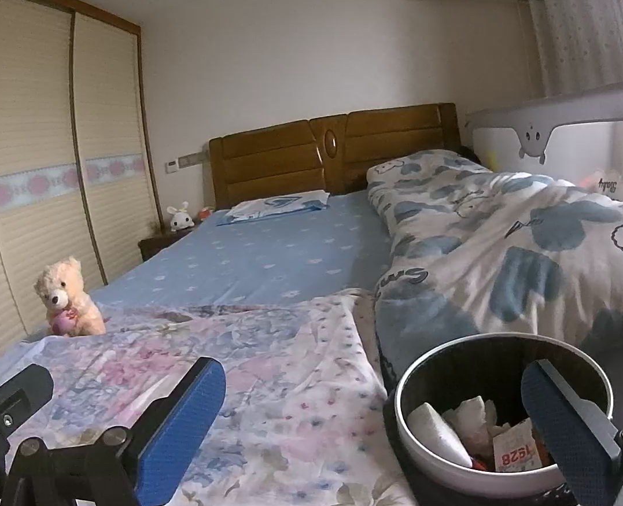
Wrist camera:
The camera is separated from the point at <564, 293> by 0.4 metres.
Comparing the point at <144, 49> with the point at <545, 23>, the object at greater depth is the point at <144, 49>.
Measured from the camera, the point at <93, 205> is 2.0 metres away.
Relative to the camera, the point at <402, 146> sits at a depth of 2.3 metres.
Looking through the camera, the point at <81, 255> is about 1.8 metres away.
